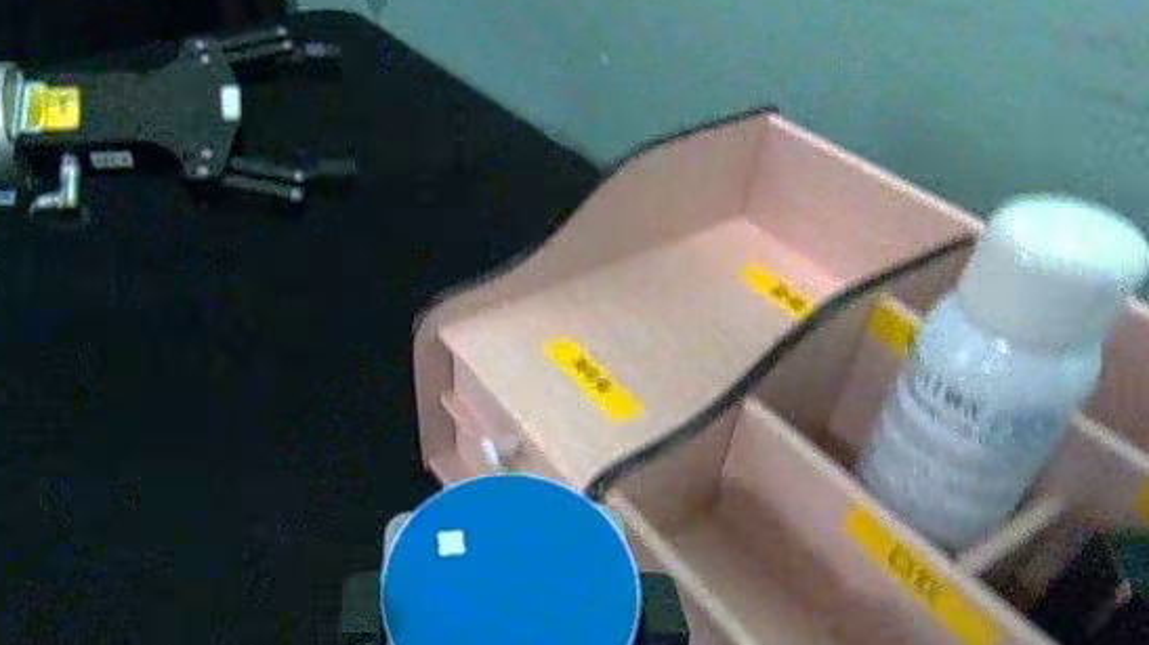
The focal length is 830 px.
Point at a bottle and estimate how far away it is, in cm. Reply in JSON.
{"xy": [1007, 362], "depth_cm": 21.0}
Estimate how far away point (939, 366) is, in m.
0.22
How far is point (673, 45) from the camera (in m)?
0.52
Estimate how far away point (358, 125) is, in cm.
67.1
